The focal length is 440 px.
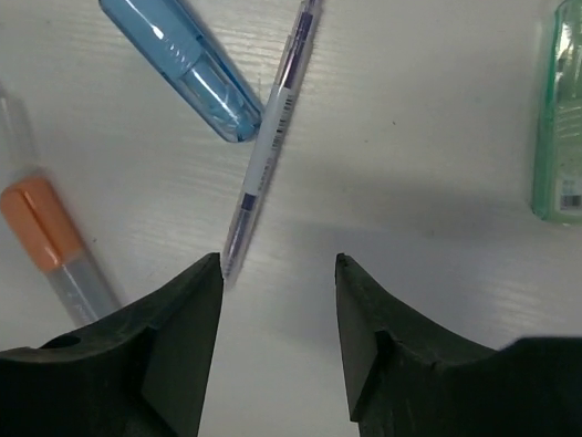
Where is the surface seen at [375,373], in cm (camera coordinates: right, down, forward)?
(1.4, 2.6, 7.4)

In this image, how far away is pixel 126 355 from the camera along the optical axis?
69 mm

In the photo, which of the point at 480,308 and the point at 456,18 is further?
the point at 480,308

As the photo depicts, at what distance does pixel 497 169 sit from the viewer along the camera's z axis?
0.178 meters

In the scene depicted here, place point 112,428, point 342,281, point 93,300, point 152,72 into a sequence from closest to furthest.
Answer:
point 112,428 → point 342,281 → point 152,72 → point 93,300

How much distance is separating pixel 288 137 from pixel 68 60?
0.108 metres

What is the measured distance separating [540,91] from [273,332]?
0.160 m

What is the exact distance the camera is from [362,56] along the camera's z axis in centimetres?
17.5

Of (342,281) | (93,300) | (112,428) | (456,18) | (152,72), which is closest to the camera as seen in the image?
(112,428)

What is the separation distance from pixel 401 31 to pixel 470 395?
159 millimetres

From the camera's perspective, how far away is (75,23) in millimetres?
192

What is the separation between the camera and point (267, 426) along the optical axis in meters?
0.237

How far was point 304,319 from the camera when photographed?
0.214 m

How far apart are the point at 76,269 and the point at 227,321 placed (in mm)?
80

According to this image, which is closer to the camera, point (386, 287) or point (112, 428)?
point (112, 428)

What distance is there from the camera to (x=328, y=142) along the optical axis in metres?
0.188

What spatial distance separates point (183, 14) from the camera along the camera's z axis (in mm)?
173

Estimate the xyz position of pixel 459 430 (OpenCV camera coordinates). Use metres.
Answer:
(0.018, 0.022, 0.045)

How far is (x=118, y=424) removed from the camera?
0.214 ft

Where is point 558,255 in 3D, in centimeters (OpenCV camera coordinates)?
(11.5, 1.6, 18.4)

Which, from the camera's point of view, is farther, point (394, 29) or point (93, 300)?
point (93, 300)

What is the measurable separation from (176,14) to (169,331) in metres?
0.135

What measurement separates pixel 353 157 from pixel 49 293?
180 millimetres
